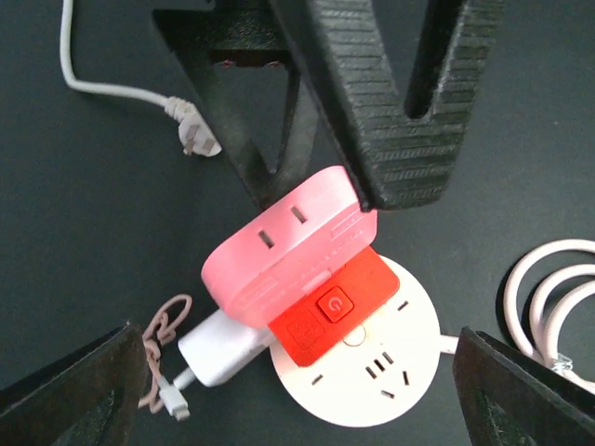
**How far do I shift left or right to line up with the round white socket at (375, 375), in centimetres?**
About 4.2 centimetres right.

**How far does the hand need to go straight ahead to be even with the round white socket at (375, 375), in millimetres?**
77 millimetres along the approach axis.

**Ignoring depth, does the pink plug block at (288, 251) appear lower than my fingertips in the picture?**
No.

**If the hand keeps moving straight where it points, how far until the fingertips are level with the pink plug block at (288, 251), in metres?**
About 0.030 metres.

